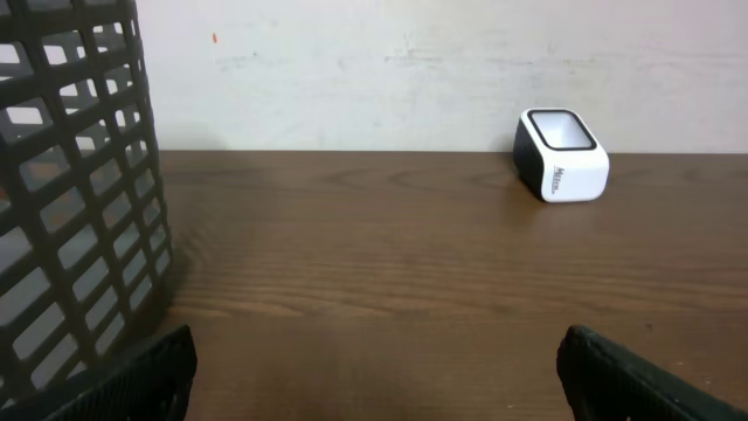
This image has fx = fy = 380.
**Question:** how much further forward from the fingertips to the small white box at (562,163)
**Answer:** approximately 365 millimeters

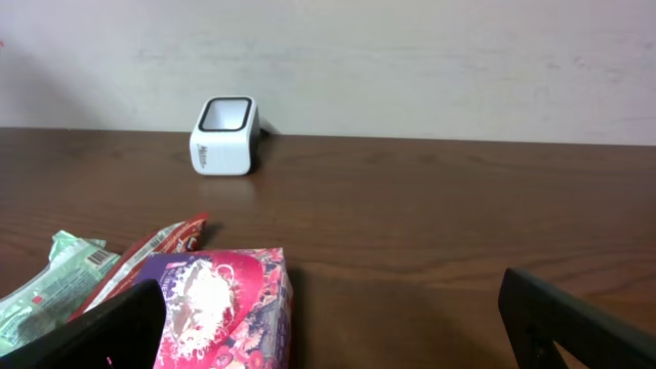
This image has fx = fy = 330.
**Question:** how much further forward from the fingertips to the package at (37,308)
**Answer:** approximately 118 millimeters

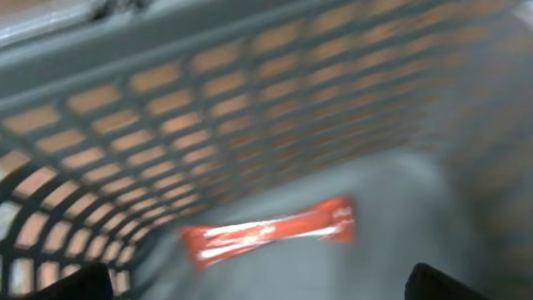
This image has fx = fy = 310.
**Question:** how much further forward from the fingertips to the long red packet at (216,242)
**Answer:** approximately 194 millimeters

